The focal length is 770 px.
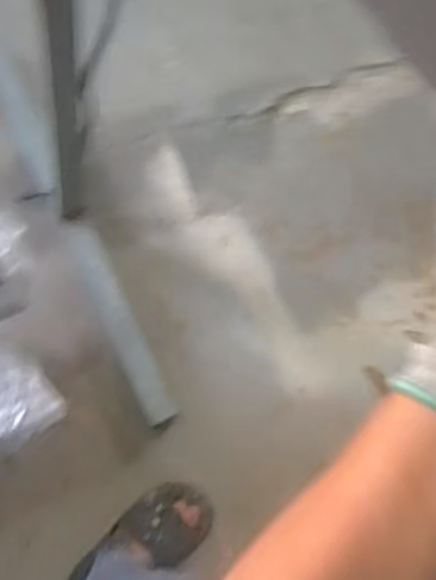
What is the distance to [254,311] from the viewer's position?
4.633 ft

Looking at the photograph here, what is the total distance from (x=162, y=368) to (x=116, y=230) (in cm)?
25.2

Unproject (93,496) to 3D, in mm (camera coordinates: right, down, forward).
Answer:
(-202, 325, 1281)

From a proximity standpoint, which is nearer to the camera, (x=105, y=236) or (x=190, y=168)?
(x=105, y=236)

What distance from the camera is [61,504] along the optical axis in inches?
49.91

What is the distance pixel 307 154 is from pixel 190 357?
1.509ft

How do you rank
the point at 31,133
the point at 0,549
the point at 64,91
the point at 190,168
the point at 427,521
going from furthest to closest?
the point at 190,168, the point at 31,133, the point at 0,549, the point at 64,91, the point at 427,521

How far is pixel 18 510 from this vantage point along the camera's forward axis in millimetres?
1247

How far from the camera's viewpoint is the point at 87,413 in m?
1.282

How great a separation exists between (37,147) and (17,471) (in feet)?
1.834

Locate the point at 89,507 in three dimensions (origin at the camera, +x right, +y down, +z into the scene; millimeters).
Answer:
(-208, 343, 1282)

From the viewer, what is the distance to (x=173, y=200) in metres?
1.418

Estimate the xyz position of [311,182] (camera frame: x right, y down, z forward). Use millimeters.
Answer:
(181, -211, 1511)

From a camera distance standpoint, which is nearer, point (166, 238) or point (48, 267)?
point (48, 267)

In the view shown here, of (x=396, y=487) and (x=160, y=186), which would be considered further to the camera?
(x=160, y=186)

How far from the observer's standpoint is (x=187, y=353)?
4.544ft

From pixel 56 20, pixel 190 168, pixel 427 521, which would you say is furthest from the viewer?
pixel 190 168

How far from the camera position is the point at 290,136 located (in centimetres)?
150.9

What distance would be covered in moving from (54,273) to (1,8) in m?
0.526

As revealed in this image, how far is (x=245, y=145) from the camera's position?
1518 millimetres

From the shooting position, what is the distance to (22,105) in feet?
4.500

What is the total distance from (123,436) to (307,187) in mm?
589

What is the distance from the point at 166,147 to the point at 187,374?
1.386 feet
